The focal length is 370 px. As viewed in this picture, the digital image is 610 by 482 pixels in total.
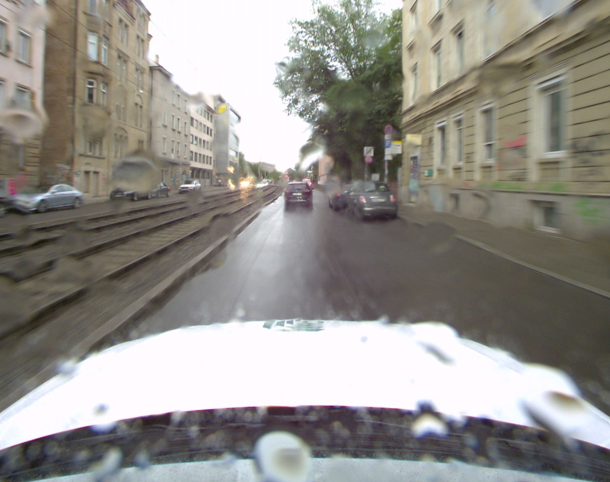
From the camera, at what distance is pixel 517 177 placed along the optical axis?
10.6 m

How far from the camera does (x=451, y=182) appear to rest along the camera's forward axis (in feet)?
49.5

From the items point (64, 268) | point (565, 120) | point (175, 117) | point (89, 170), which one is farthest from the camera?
point (175, 117)

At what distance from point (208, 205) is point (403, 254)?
15620 mm

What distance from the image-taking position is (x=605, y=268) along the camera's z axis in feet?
20.8

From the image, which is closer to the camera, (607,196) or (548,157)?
(607,196)

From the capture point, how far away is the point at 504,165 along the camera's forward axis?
11184 mm

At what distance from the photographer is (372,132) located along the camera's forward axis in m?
25.7

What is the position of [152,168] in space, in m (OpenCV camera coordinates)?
(-18.21, -8.43, 42.36)

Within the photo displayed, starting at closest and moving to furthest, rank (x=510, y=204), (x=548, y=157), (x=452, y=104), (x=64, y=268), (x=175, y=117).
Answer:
(x=64, y=268) < (x=548, y=157) < (x=510, y=204) < (x=452, y=104) < (x=175, y=117)

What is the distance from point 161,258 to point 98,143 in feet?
92.5

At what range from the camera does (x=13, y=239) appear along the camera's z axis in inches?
372

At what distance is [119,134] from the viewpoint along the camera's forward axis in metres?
32.8

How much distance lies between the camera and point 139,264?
6.65 meters

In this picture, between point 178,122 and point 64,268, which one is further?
point 178,122

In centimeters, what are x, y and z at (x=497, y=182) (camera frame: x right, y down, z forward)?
(595, -184, 1173)

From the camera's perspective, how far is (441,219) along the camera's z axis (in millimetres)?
12580

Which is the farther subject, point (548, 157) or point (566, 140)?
point (548, 157)

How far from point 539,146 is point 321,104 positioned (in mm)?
25338

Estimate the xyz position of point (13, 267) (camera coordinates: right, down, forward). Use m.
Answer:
(-5.06, 0.44, 6.37)

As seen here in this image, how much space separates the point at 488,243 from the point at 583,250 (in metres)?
1.62

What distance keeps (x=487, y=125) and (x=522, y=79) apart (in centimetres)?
244

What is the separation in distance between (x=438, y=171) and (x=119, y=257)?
13.6m
